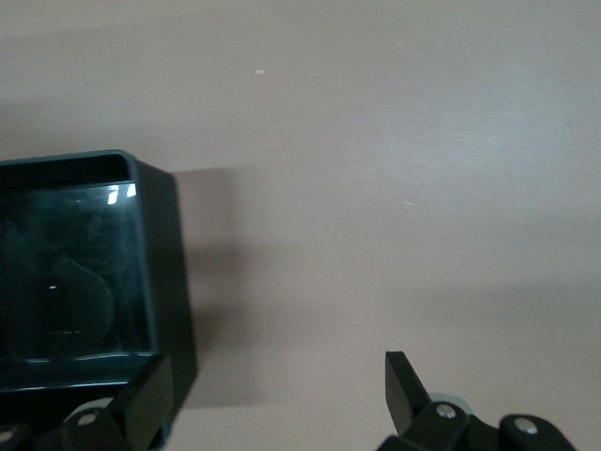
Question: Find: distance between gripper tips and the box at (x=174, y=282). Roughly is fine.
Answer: 0.19 meters

